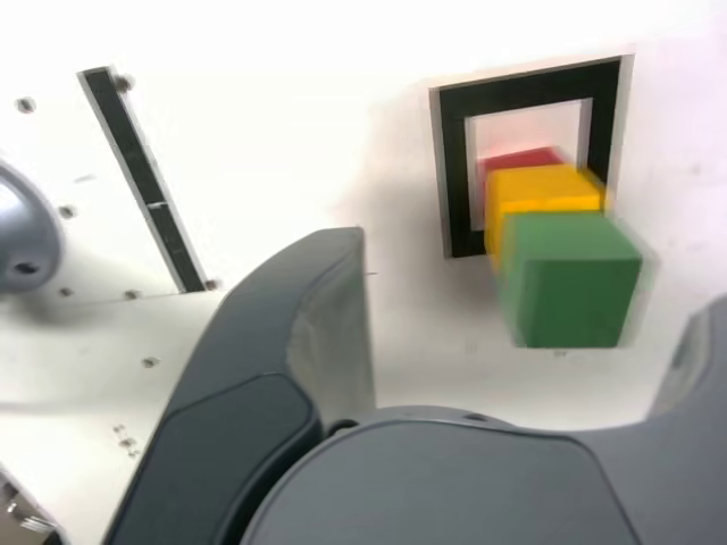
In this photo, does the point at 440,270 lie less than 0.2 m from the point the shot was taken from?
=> No
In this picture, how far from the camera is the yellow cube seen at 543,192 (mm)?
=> 190 mm
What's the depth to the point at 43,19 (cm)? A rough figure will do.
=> 23 cm
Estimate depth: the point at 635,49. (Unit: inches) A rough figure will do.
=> 9 in
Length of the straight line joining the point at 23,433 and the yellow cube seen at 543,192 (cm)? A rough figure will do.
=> 50 cm
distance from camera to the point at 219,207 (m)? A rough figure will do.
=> 0.28 m
